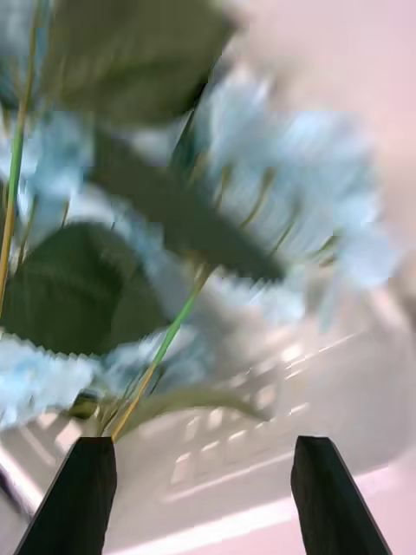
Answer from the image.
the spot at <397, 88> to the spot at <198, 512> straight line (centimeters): 29.6
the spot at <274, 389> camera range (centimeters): 26.6
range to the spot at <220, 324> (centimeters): 27.9
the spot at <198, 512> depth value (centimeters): 20.6
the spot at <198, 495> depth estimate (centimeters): 21.9
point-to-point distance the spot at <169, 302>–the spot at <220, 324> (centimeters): 8.3
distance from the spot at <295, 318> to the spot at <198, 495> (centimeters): 13.9
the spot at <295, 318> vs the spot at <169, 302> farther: spot at <295, 318>
